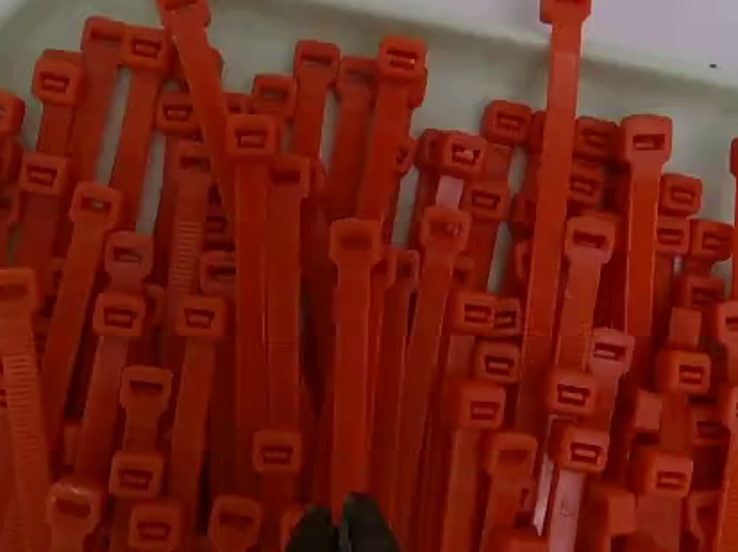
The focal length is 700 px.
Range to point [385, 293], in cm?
13.4cm

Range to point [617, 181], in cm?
15.1cm

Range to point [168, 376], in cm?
13.0cm

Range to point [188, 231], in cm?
13.5cm

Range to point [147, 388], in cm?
13.0cm

